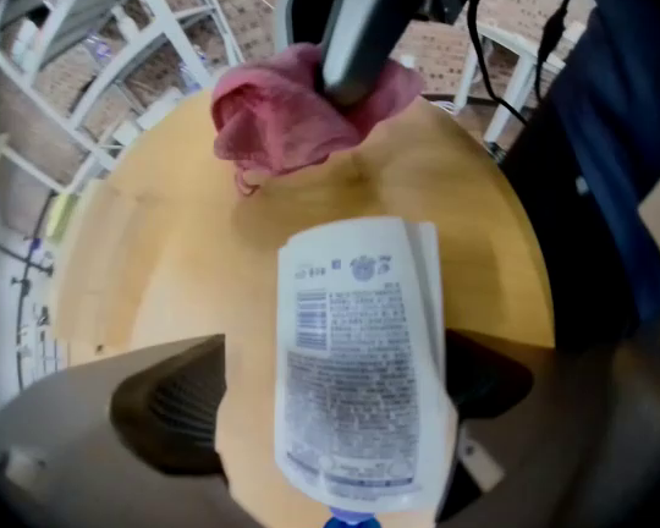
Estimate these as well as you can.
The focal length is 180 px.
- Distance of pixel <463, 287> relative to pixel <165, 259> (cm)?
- Roughly 20.9 cm.
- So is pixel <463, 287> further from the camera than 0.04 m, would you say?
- yep
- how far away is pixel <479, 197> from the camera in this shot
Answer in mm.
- I'd say 92 mm.
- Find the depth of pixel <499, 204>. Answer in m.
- About 0.088 m from the camera.
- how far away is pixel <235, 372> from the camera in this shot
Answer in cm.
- Depth: 9.2 cm.
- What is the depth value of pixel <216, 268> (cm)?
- Around 11.3 cm.
